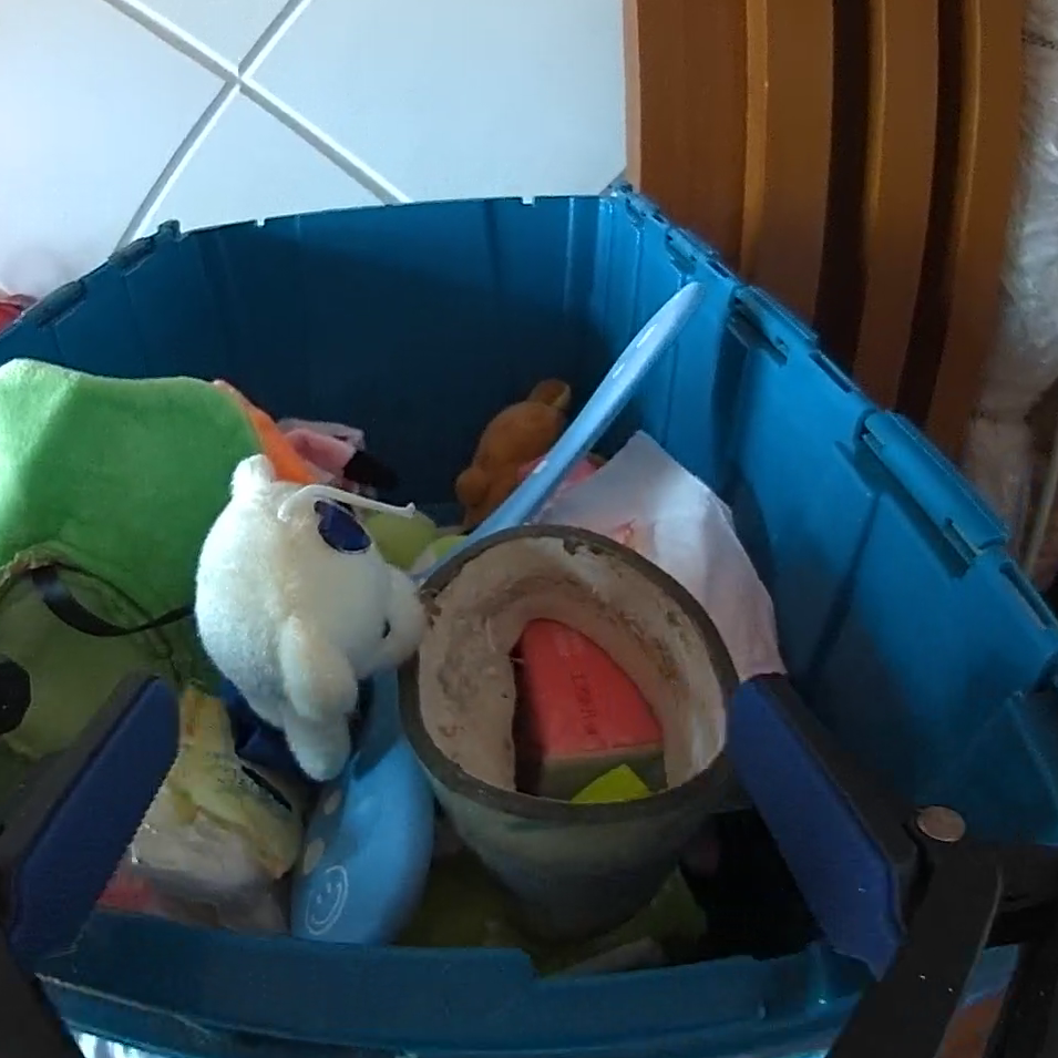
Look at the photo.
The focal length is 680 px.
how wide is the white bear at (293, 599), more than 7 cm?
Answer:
nope
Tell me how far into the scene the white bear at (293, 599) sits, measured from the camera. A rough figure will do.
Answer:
13 cm
